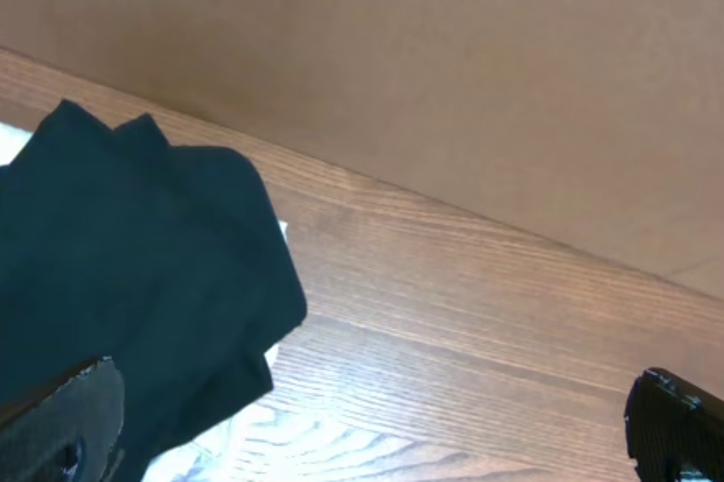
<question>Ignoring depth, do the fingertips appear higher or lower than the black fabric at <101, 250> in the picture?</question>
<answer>lower</answer>
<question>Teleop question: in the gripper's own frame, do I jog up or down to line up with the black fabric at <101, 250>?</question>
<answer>down</answer>
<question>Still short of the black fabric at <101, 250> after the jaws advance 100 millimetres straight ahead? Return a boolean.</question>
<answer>true</answer>
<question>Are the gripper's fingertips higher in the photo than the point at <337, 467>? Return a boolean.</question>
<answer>true</answer>
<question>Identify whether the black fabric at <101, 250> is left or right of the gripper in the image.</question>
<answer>left</answer>
